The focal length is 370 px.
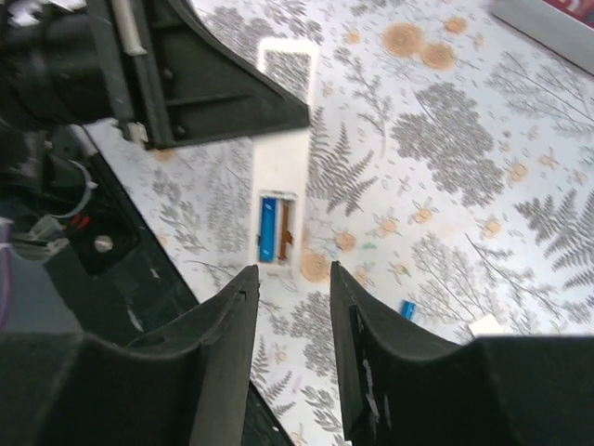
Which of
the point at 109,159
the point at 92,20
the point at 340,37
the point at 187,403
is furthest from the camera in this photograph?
the point at 109,159

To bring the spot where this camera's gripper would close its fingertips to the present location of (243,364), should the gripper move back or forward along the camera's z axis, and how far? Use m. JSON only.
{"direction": "back", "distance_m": 0.038}

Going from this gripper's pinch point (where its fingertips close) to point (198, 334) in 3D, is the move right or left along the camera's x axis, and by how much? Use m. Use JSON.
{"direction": "left", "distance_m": 0.020}

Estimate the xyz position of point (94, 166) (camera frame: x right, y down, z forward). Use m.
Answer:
(-0.236, -0.070, 0.420)

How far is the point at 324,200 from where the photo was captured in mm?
367

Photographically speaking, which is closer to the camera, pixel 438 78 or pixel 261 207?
pixel 261 207

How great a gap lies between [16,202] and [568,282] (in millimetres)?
497

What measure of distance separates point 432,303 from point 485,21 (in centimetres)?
29.0

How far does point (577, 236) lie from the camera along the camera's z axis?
0.322 m

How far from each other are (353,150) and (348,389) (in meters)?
0.300

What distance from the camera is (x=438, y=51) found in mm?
372

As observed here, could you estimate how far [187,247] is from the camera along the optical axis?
384mm

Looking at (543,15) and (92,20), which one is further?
(543,15)

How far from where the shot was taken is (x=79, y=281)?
0.401m

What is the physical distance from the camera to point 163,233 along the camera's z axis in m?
0.392

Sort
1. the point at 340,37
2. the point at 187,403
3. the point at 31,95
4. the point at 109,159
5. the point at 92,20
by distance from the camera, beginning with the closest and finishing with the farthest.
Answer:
the point at 187,403
the point at 92,20
the point at 31,95
the point at 340,37
the point at 109,159

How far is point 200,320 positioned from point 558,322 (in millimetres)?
341

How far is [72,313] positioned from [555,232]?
493 millimetres

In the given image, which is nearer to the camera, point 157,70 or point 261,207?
point 157,70

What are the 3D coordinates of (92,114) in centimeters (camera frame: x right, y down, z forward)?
(-11.9, -6.5, 21.0)

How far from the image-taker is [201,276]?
1.235 feet

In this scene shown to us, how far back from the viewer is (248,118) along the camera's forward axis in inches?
8.14

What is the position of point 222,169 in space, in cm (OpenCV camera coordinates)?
(-8.1, -6.2, 39.2)

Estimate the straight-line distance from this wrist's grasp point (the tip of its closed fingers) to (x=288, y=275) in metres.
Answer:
0.099

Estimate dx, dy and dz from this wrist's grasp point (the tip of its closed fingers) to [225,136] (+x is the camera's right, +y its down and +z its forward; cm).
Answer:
(-3.9, -7.0, 5.6)

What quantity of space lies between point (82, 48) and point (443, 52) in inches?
13.02

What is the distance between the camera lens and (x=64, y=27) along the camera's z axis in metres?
0.190
